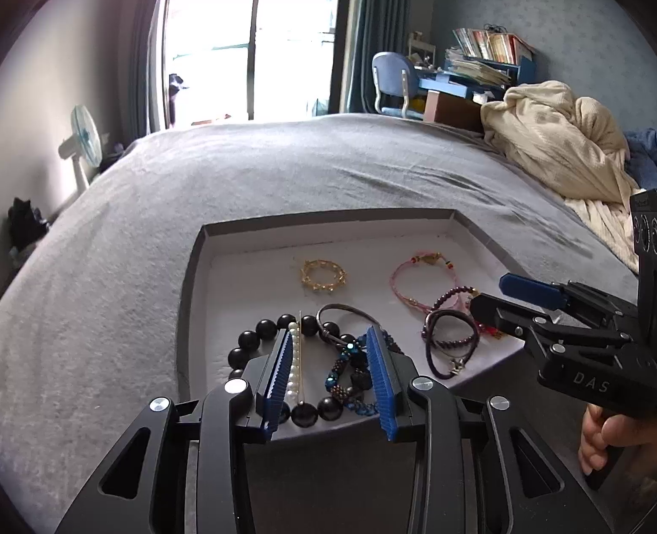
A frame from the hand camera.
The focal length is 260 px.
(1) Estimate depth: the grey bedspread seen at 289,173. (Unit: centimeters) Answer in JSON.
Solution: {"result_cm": 42.1}
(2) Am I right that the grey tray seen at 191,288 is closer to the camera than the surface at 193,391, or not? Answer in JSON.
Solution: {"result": false}
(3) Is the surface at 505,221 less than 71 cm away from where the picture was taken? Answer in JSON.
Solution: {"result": true}
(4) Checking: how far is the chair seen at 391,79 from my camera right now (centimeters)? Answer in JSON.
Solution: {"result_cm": 112.8}
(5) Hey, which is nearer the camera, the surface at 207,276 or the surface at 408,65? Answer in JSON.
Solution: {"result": "surface at 207,276"}
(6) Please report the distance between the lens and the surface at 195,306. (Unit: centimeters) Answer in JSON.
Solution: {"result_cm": 16.7}
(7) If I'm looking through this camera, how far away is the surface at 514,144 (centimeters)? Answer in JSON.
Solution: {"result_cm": 78.8}
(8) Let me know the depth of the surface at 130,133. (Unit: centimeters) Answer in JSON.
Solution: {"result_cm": 151.7}
